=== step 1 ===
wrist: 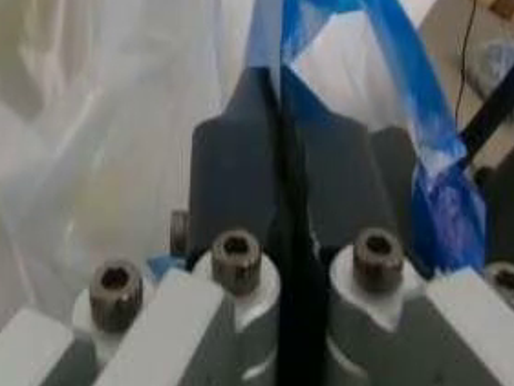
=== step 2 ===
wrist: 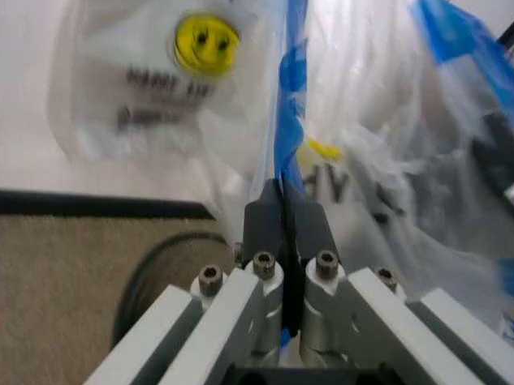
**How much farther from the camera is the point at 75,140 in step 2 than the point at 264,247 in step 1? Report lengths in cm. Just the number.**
27.0

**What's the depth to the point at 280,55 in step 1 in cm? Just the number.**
13.7

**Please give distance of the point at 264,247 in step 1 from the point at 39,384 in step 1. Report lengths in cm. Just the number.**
3.8

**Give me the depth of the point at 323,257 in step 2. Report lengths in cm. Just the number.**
9.1

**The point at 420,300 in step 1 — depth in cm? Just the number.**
7.9

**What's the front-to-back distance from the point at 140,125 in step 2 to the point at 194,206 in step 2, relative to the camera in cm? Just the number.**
26.6

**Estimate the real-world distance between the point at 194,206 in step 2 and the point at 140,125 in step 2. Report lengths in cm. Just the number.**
28.9

